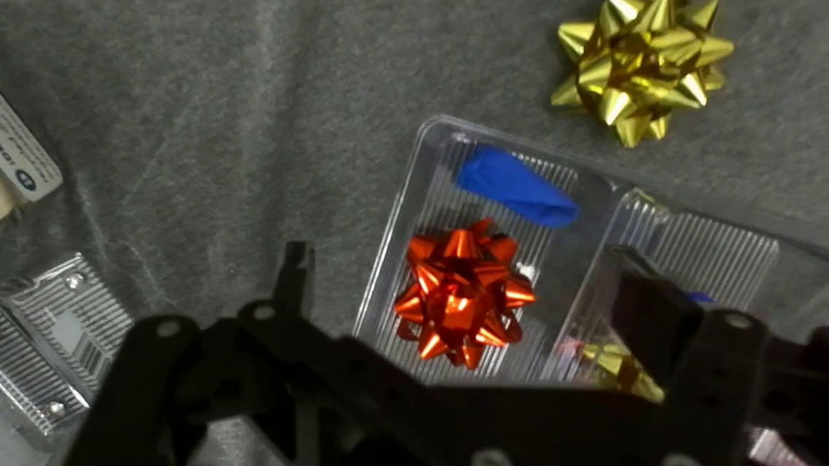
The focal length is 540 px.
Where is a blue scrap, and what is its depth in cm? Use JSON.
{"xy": [515, 186], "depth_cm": 23.9}
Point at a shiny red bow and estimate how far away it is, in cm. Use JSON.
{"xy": [463, 299], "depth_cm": 23.4}
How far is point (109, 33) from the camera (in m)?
0.224
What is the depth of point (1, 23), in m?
0.218
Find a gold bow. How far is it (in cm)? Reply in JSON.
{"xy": [644, 62], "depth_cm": 22.1}
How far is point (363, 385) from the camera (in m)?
0.086
